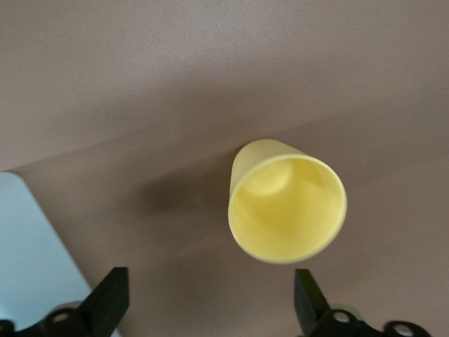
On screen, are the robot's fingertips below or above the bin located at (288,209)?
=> below
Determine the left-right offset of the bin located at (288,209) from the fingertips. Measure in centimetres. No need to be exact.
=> right: 6cm
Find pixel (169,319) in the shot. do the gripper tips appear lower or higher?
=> higher
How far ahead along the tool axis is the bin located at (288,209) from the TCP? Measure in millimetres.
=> around 81mm
